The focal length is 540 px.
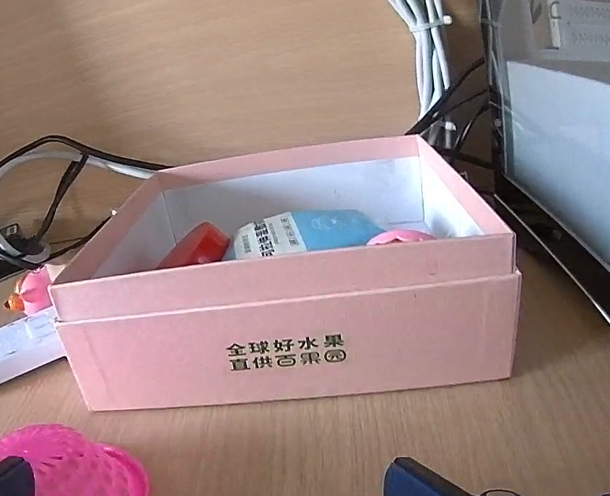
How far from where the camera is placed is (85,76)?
432 millimetres

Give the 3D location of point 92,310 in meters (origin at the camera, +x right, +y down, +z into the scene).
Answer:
(-0.090, 0.025, 0.216)

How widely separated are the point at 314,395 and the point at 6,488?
15.4cm

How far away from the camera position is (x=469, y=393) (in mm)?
222

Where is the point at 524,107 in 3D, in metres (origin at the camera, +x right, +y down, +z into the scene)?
(0.144, -0.094, 0.325)

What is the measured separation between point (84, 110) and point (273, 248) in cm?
27.0

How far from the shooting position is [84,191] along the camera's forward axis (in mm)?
471

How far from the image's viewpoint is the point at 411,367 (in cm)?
22.3

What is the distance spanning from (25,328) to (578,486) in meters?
0.303

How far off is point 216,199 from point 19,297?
6.14 inches

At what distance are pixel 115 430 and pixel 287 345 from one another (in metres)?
0.090

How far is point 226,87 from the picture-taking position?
438mm

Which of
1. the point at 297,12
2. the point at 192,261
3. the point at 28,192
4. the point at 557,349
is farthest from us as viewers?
the point at 28,192

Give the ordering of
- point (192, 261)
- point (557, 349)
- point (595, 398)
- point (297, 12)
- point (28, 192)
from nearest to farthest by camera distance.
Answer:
point (595, 398)
point (557, 349)
point (192, 261)
point (297, 12)
point (28, 192)

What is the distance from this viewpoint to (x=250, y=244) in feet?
0.960

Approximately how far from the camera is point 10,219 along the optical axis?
1.579ft

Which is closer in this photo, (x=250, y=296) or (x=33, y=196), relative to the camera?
(x=250, y=296)

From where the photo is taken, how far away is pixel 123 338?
22.1 centimetres

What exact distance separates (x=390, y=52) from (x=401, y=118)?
56mm

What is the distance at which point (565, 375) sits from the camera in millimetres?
224

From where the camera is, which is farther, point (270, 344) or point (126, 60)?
point (126, 60)

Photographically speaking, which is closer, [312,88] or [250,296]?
[250,296]

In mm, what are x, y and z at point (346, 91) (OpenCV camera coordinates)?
(37, -130, 437)
